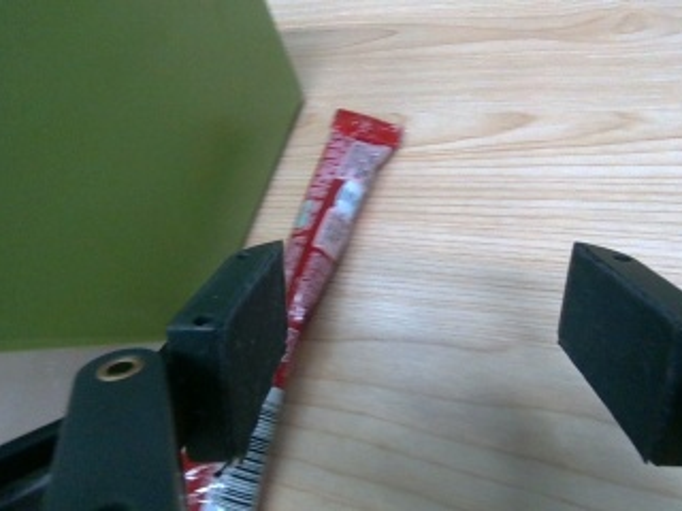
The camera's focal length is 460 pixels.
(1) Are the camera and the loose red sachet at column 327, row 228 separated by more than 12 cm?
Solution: Yep
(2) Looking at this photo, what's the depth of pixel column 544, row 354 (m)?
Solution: 0.12 m
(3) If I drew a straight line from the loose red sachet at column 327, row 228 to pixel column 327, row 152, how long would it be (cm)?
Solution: 4 cm
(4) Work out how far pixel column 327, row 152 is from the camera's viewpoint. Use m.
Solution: 0.17 m
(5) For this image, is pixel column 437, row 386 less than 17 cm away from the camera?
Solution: Yep
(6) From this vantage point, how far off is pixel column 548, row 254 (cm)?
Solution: 14 cm
